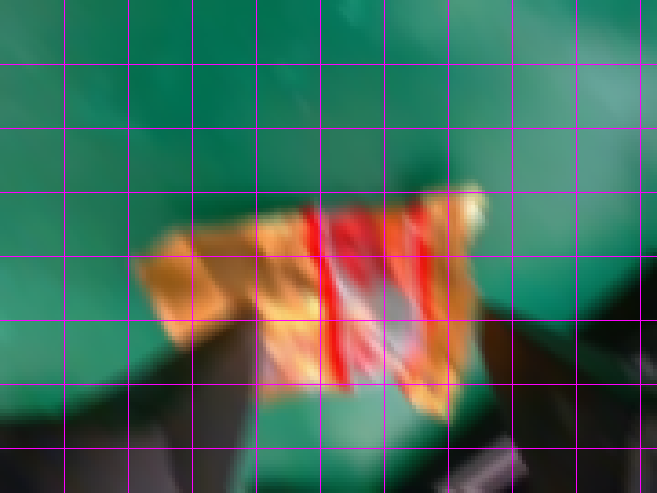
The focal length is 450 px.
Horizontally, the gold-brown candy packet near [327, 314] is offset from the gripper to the left.
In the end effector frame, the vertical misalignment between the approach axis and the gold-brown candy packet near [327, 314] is 0.002 m up.
